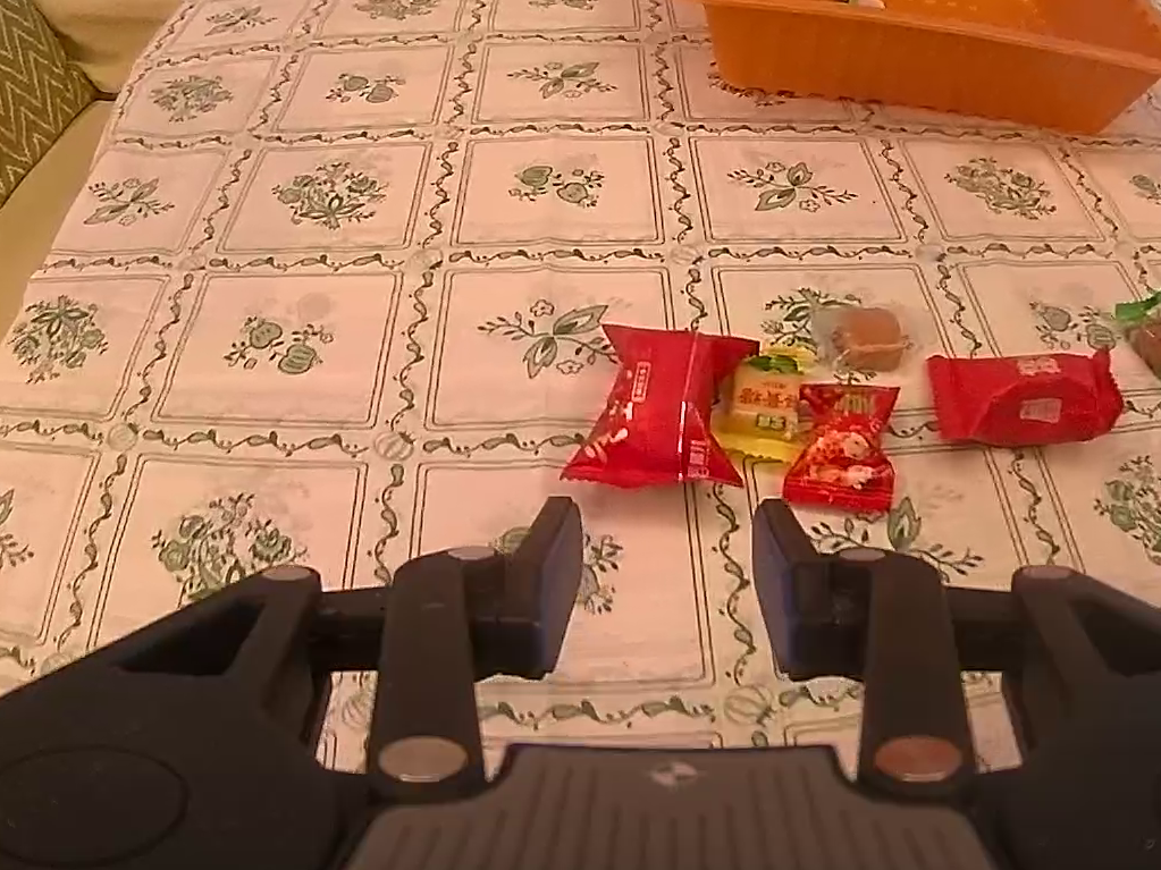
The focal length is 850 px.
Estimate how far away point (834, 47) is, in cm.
38.2
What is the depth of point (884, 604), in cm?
8.7
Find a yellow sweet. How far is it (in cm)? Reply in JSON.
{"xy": [766, 402], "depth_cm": 26.7}
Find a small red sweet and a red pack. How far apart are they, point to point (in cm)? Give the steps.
Small red sweet: at (843, 461), depth ≈ 25.1 cm
Red pack: at (659, 416), depth ≈ 24.2 cm
Offset in the image plane ≈ 5.8 cm
Depth offset = 25.1 - 24.2 = 0.9 cm
Straight-line distance = sqrt(offset in the image plane^2 + depth offset^2) = sqrt(5.8^2 + 0.9^2) = 5.9 cm
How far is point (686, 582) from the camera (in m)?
0.235
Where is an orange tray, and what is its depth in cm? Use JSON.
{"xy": [920, 73], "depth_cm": 39.3}
